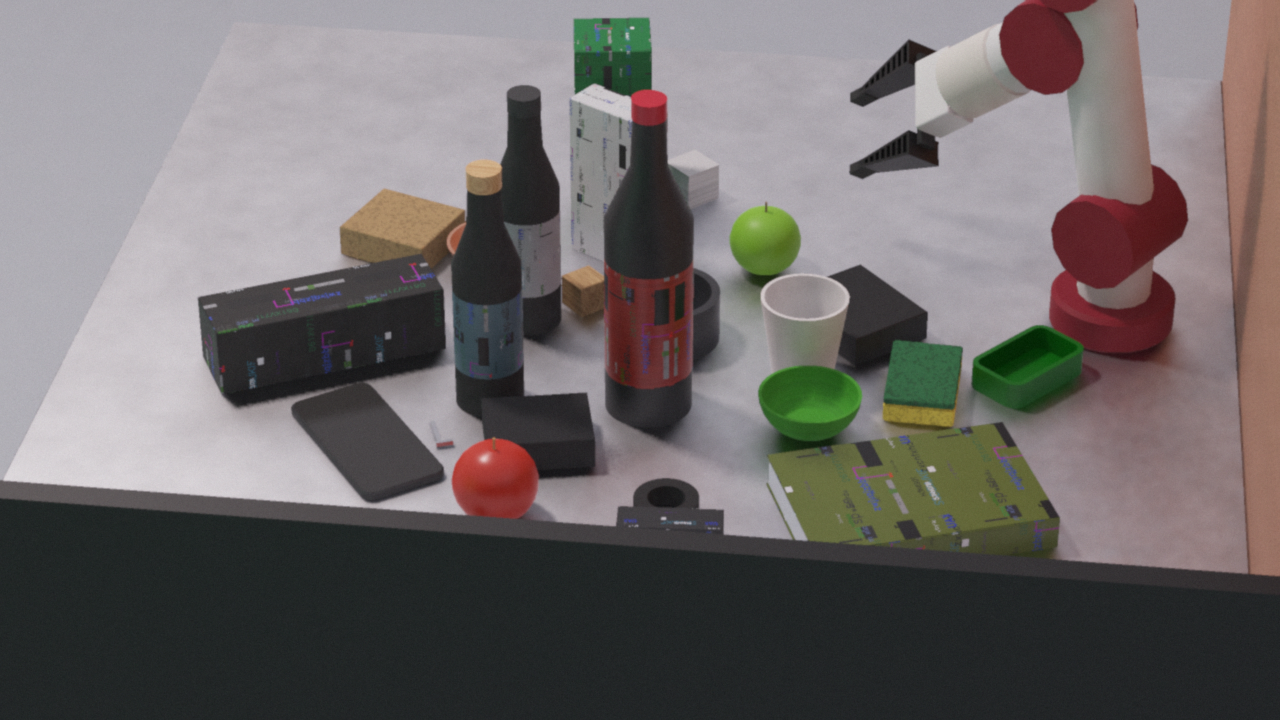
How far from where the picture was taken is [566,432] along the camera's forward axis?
2686 millimetres

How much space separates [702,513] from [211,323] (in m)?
0.510

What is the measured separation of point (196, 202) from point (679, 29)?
6.384 ft

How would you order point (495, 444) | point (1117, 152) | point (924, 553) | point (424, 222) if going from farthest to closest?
point (424, 222) → point (1117, 152) → point (495, 444) → point (924, 553)

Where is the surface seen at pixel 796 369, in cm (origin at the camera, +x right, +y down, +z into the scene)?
(13.6, 0.8, 276.0)

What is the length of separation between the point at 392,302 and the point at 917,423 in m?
0.472

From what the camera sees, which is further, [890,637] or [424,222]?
[424,222]

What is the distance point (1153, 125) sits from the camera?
3193mm

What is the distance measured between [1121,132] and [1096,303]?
0.557 feet

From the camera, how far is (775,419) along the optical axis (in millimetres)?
2702

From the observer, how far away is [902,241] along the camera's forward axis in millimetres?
3004

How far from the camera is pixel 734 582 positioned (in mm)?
2055

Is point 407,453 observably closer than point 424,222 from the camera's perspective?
Yes

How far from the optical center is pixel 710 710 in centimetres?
211.6

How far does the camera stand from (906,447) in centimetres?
266.7

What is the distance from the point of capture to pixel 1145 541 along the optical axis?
260.6cm

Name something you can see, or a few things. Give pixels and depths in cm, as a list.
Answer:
- phone [367, 441]: 271.1 cm
- bowl [809, 401]: 276.4 cm

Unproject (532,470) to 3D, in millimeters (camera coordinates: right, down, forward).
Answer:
(-88, 90, 2605)
